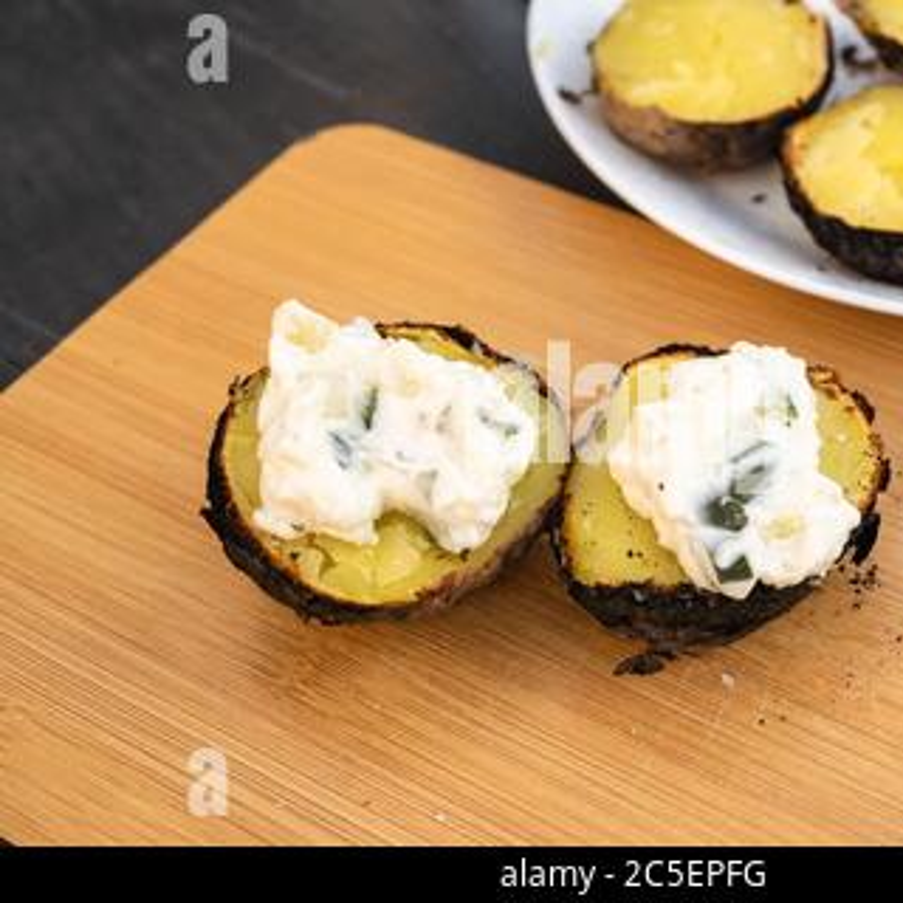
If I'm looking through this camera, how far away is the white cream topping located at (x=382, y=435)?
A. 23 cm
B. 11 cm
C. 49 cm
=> C
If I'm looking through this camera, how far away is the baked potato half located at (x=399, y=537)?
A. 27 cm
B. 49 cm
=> B
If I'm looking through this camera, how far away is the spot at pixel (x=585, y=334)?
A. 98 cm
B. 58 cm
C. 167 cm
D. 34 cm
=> B
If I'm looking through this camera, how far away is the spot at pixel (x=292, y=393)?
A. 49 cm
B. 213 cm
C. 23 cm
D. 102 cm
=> A
